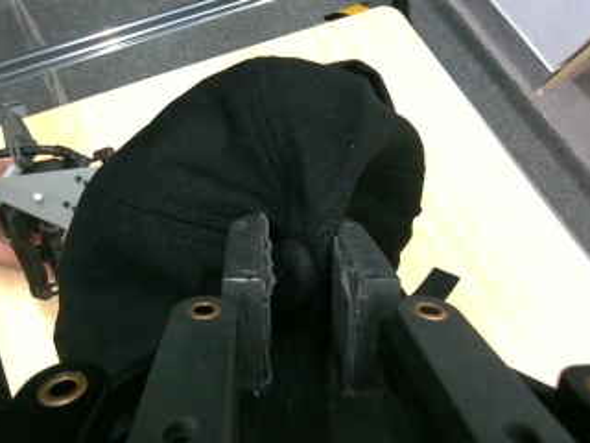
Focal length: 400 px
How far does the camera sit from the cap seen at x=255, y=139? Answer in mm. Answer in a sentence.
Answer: Along the camera's viewing axis, the cap seen at x=255, y=139 is 117 mm out.
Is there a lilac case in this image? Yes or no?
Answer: No.
